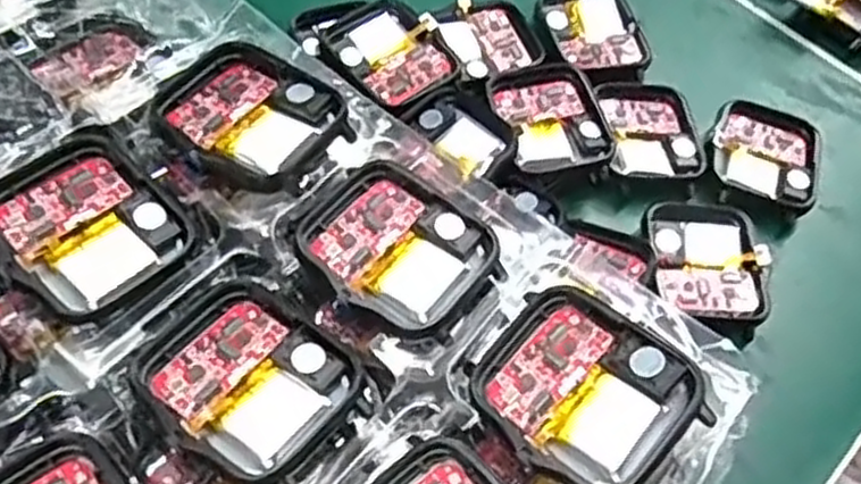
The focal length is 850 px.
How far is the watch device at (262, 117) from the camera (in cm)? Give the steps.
Edges: (194, 165), (311, 75)
True span ~ 3.8 cm
Apparent span = sqrt((311 - 194)**2 + (165 - 75)**2) = 148 px
Distance = focal length * true span / apparent span = 850 * 3.8 / 148 = 21.8 cm
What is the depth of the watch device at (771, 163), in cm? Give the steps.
Edges: (706, 137), (818, 173)
True span ~ 4.2 cm
Apparent span = sqrt((818 - 706)**2 + (173 - 137)**2) = 118 px
Distance = focal length * true span / apparent span = 850 * 4.2 / 118 = 30.3 cm
